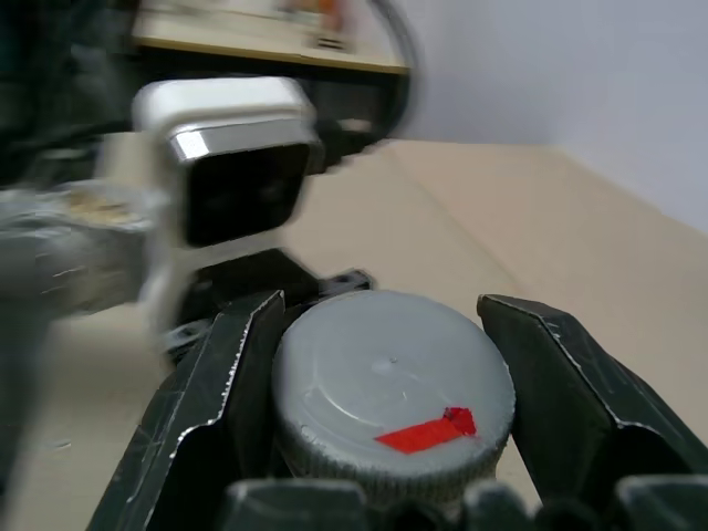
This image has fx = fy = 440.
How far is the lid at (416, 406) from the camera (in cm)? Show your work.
Actual size ≈ 4.3 cm
Opposite edges: (276, 357), (506, 438)
Apparent size = √((506 − 276)² + (438 − 357)²) = 244 px
Distance = focal length × actual size ÷ apparent size = 440 × 4.3 ÷ 244 = 7.8 cm
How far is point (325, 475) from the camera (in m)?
0.068
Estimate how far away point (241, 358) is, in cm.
6.8
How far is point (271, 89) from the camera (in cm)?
12.8
